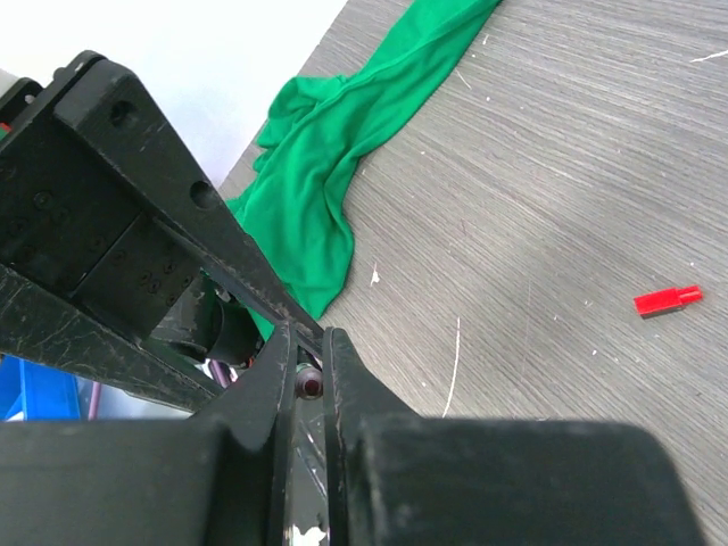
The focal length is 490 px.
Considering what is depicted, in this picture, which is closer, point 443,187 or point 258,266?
point 258,266

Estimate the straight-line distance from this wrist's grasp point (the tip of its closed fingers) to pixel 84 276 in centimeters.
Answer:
7.5

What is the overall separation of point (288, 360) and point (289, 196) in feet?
1.31

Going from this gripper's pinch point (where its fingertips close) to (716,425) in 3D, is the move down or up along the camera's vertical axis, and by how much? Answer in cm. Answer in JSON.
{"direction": "down", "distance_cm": 6.5}

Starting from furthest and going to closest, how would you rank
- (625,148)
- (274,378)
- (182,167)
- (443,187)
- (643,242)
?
(443,187) → (625,148) → (643,242) → (182,167) → (274,378)

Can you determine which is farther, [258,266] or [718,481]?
[718,481]

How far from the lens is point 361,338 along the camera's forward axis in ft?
1.49

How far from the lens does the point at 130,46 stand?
575 millimetres

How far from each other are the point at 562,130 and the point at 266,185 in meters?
0.28

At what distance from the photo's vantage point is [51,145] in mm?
124

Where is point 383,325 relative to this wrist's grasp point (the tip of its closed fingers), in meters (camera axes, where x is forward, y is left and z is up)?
(0.294, -0.034, -0.027)

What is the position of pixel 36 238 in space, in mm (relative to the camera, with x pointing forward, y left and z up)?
(131, 93, 10)

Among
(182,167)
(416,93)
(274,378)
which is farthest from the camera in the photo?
(416,93)

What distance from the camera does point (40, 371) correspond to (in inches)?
28.15

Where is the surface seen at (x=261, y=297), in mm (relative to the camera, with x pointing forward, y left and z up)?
(158, 34, -8)

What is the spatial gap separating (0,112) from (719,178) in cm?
37.6

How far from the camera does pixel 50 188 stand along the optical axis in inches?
5.07

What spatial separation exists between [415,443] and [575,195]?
1.248 ft

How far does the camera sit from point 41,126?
0.12 metres

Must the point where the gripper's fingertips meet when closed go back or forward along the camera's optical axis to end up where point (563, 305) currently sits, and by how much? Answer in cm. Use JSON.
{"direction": "forward", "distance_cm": 20.8}

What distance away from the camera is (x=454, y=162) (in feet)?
1.48

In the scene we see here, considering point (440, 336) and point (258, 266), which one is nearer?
point (258, 266)

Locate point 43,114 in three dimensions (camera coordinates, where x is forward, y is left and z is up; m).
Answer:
(0.120, 0.083, 0.041)

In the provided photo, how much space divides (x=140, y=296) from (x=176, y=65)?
0.55 meters

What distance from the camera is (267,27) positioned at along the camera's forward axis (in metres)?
0.66

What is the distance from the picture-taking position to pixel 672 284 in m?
0.32

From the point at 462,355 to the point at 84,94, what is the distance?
325 millimetres
